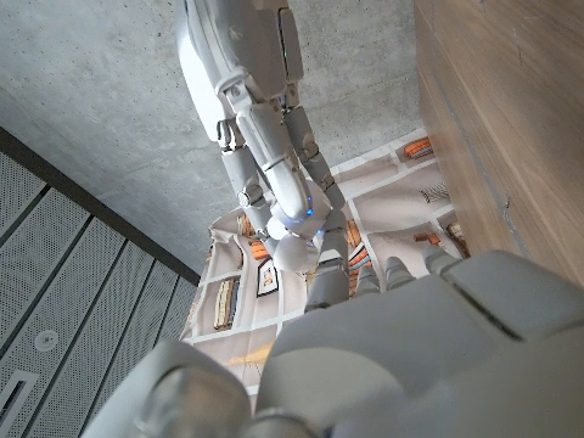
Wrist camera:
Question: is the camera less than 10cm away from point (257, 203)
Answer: No.

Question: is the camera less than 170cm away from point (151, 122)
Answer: Yes.

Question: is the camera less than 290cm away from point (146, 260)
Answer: Yes.

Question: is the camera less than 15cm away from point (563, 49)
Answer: No.

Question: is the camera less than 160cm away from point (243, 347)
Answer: Yes.

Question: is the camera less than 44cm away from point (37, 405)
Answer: No.

